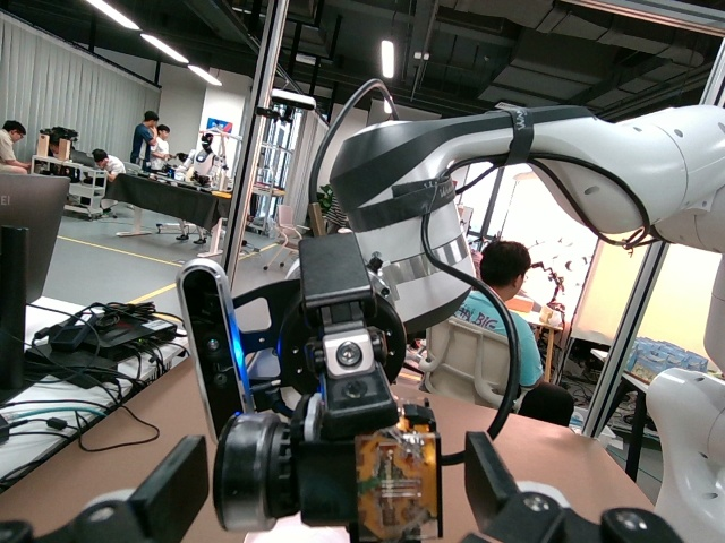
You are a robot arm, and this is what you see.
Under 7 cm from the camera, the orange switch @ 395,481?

no

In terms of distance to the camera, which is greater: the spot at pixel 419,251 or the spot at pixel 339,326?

The spot at pixel 419,251, by depth.

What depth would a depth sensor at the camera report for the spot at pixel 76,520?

Somewhere near 10 cm.

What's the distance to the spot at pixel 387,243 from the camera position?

It's roughly 38 cm from the lens.

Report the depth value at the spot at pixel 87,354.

109 cm, roughly.

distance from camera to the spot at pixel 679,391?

Close to 72 cm.

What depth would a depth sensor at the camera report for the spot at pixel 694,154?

It's roughly 40 cm from the lens.

